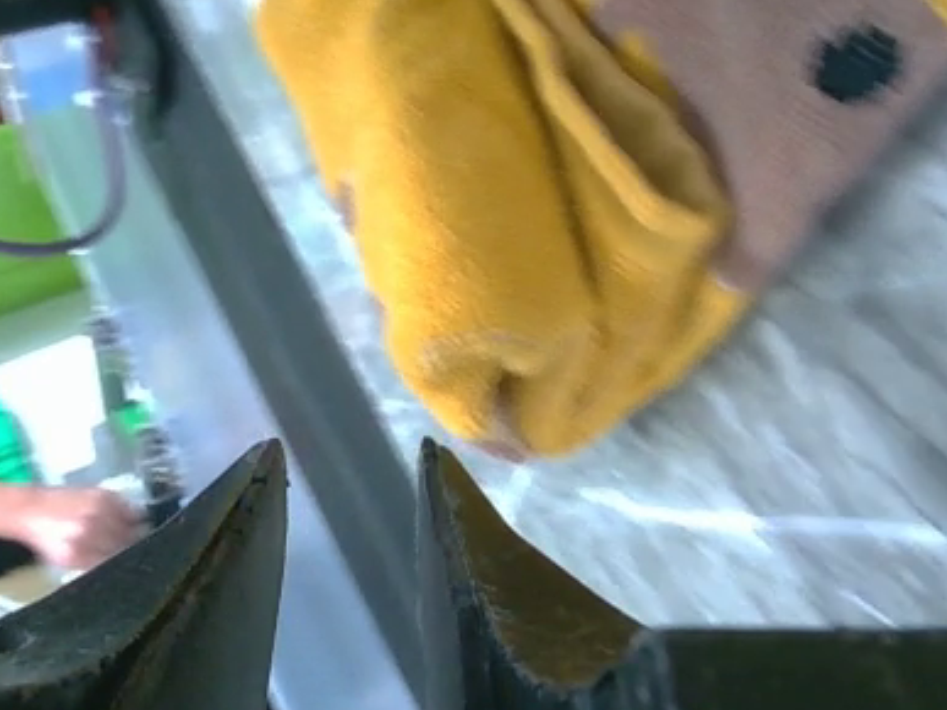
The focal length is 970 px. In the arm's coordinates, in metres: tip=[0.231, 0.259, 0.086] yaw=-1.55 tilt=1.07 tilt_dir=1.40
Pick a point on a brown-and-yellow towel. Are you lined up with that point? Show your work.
Brown-and-yellow towel: at (595, 104)
Where the gripper would land if lowered vertically: (626, 353)
Error right in the picture: about -0.021 m
Error up in the picture: about 0.037 m
Picture right, in the arm's axes = (cos(yaw), sin(yaw)) = (cos(-1.55), sin(-1.55)) = (0.021, -1.000)
Picture up, in the arm's axes = (-sin(yaw), cos(yaw)) = (1.000, 0.021)
Move = error right * picture right + error up * picture up = -0.021 * (0.021, -1.000) + 0.037 * (1.000, 0.021) = (0.037, 0.022) m
Goal = tip + move = (0.231, 0.259) + (0.037, 0.022) = (0.268, 0.281) m
Distance to move = sqrt(0.037^2 + 0.022^2) = 0.043 m
Lined up (within 0.02 m)? 0.043 >= 0.02, so no
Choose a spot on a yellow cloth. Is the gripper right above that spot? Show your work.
Yellow cloth: at (524, 179)
Where the gripper would land if lowered vertically: (626, 353)
Error right in the picture: about -0.022 m
Error up in the picture: about 0.025 m
Picture right, in the arm's axes = (cos(yaw), sin(yaw)) = (cos(-1.55), sin(-1.55)) = (0.021, -1.000)
Picture up, in the arm's axes = (-sin(yaw), cos(yaw)) = (1.000, 0.021)
Move = error right * picture right + error up * picture up = -0.022 * (0.021, -1.000) + 0.025 * (1.000, 0.021) = (0.025, 0.023) m
Goal = tip + move = (0.231, 0.259) + (0.025, 0.023) = (0.256, 0.282) m
Distance to move = sqrt(0.025^2 + 0.023^2) = 0.034 m
Lined up (within 0.02 m)? 0.034 >= 0.02, so no
